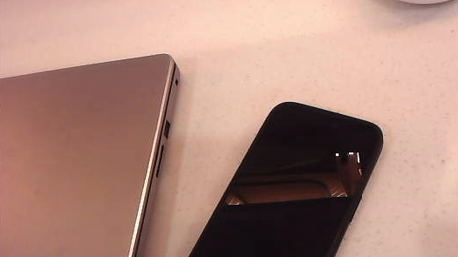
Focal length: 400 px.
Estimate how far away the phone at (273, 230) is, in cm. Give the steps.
Physical size ~ 8.0 cm
Edges: (217, 205), (333, 256)
Size in the image = sqrt((333 - 217)**2 + (256 - 205)**2) = 127 px
Depth = focal length * physical size / size in the image = 400 * 8.0 / 127 = 25.2 cm
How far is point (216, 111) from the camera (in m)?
0.303
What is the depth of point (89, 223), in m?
0.256
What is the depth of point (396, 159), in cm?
25.1
